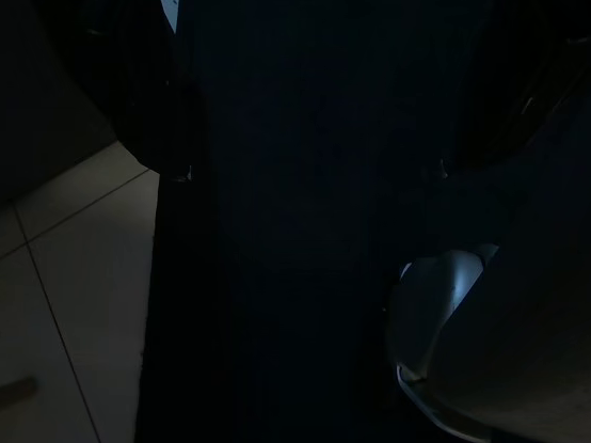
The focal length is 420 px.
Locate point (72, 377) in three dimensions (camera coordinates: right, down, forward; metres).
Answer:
(-0.320, 0.223, 0.587)

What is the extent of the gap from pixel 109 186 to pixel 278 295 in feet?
1.085

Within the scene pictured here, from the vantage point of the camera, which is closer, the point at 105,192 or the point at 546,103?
the point at 546,103

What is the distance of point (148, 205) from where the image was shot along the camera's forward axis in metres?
0.638

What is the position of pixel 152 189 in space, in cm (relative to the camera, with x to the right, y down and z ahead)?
(-22.1, -4.9, 64.4)

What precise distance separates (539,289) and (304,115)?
53.7cm

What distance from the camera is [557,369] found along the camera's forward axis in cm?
13.9

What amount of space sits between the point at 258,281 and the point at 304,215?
111mm

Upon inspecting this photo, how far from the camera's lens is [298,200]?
0.601 metres

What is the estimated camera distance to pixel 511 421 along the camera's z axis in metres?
0.179

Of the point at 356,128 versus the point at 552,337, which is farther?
the point at 356,128

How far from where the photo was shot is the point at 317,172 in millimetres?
611

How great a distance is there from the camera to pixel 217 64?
2.248ft

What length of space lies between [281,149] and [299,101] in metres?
0.084

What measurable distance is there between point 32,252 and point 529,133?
0.756 metres

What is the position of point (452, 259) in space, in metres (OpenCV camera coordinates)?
(0.100, 0.024, 0.271)

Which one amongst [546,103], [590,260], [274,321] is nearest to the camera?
[546,103]

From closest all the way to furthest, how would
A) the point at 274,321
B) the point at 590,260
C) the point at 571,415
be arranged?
the point at 590,260 < the point at 571,415 < the point at 274,321

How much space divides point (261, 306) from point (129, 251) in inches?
8.80

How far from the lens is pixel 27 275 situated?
2.165ft

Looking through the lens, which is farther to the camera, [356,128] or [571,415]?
[356,128]

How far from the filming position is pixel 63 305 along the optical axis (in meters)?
0.625

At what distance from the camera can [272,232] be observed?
1.942 feet
